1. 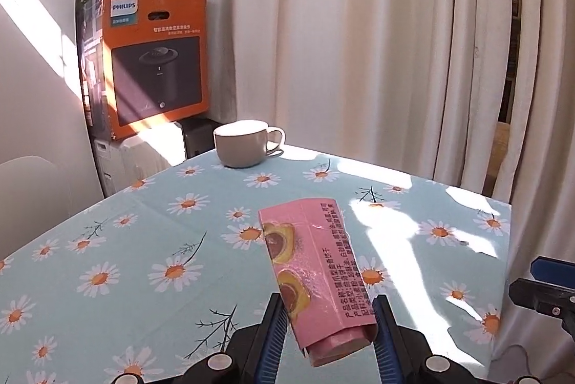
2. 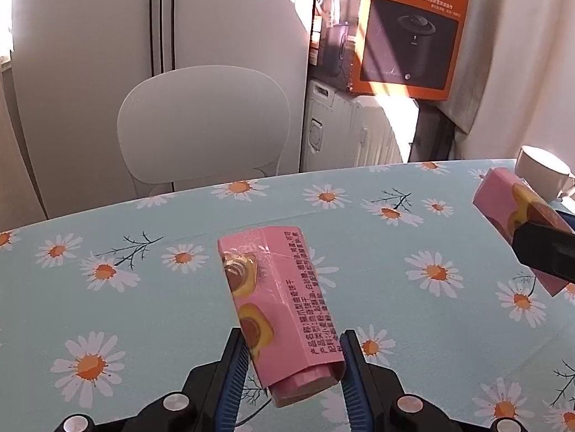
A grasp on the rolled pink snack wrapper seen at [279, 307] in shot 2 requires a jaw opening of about 2.9 cm.
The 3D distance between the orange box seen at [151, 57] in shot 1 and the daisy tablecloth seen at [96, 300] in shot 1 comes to 92.9 cm.
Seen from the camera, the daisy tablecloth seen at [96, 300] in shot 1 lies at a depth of 26.2 cm.
